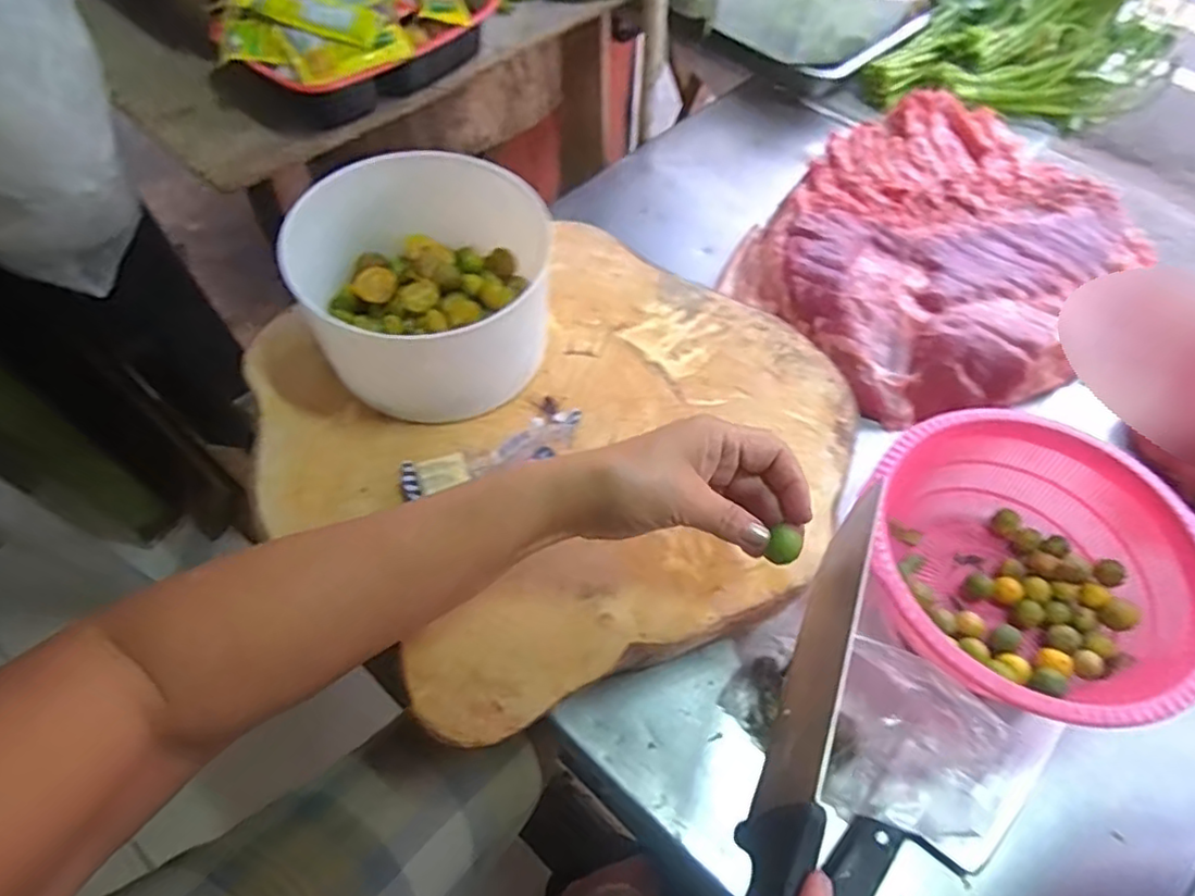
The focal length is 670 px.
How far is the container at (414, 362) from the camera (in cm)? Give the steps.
Endpoints: (275, 252), (551, 252)
Real size ≈ 19.3 cm
Apparent size = 551 - 275 = 276 px
Depth = focal length · real size / apparent size = 670 · 19.3 / 276 = 46.9 cm
